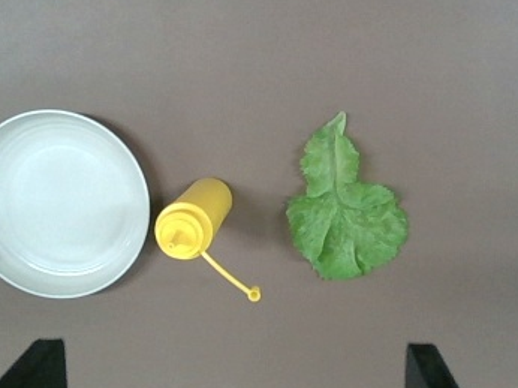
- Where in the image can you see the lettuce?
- (346,211)
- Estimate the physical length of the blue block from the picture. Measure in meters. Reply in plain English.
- I can't tell, because I don't see any blue block.
